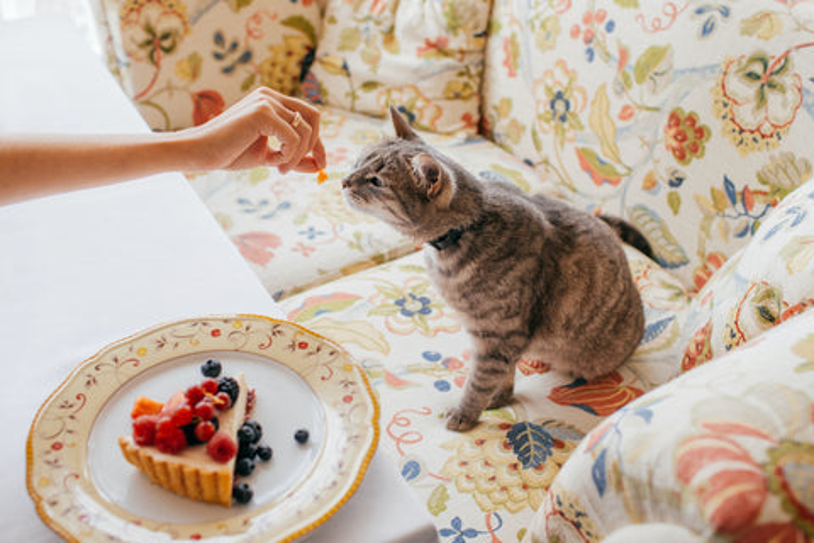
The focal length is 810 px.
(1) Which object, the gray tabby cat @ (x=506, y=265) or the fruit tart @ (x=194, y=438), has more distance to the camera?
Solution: gray tabby cat
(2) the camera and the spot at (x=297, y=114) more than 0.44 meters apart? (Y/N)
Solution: Y
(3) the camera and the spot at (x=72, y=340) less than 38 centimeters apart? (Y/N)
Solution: N
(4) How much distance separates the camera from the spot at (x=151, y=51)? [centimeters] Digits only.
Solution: 123
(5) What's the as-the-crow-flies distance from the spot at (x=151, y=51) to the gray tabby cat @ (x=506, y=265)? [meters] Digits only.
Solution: 0.69
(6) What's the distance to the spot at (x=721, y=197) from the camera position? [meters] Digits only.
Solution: 0.94
